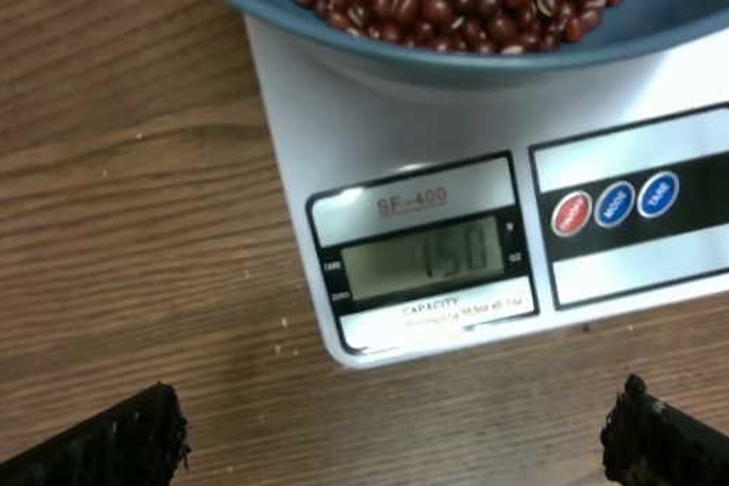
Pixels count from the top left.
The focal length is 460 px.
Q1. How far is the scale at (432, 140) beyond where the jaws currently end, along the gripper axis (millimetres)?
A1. 75 mm

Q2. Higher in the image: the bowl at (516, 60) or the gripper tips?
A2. the bowl at (516, 60)

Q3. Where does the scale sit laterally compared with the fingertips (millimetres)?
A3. right 9 mm

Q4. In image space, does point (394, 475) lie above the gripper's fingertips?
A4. no

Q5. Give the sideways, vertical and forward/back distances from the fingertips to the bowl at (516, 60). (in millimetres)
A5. right 17 mm, up 68 mm, back 1 mm

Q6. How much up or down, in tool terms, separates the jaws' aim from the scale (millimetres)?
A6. up 41 mm

